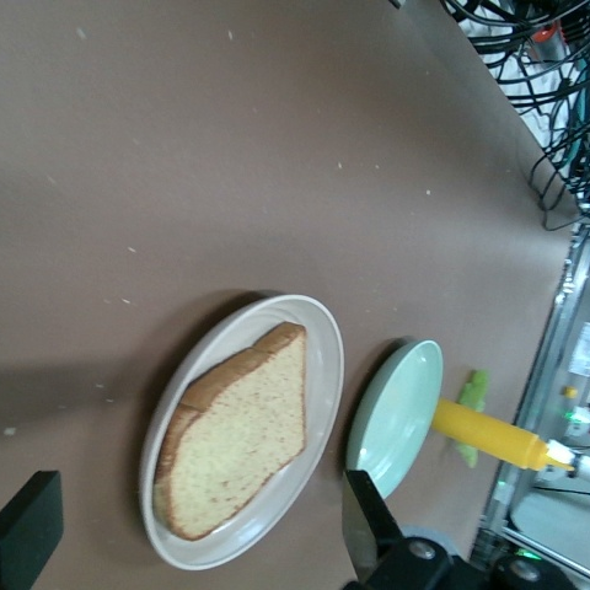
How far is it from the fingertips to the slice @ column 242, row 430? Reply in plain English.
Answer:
Measured from the fingertips, the slice @ column 242, row 430 is 16.2 centimetres away.
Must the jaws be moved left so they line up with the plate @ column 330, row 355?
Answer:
no
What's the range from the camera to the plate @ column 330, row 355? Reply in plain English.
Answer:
The plate @ column 330, row 355 appears at a camera distance of 38.7 centimetres.
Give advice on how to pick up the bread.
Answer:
Grip it gently by its edges so it doesn't get squashed or torn.
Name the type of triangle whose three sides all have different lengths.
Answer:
Scalene triangle
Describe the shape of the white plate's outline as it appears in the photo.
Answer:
Oval
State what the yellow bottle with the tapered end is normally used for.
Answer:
Squeezing out sauce or condiments
